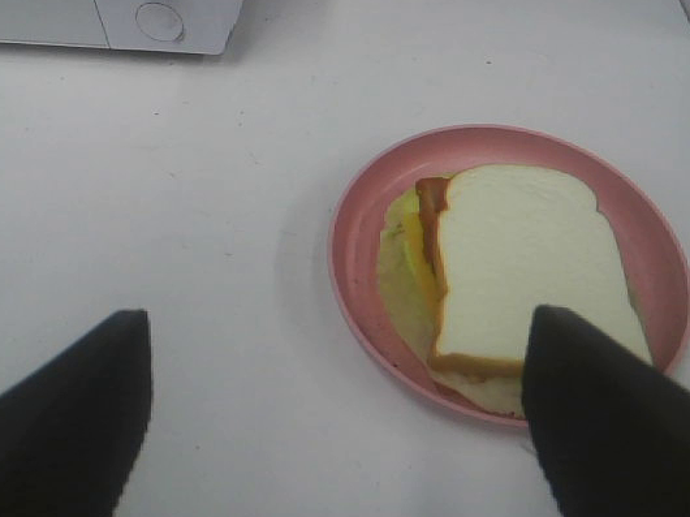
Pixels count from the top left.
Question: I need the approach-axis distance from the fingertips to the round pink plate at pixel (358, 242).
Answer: The approach depth from the fingertips to the round pink plate at pixel (358, 242) is about 275 mm.

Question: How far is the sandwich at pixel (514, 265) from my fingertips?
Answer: The Euclidean distance from the gripper fingertips to the sandwich at pixel (514, 265) is 258 mm.

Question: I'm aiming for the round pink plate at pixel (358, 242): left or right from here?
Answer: With the gripper as reference, the round pink plate at pixel (358, 242) sits to the right.

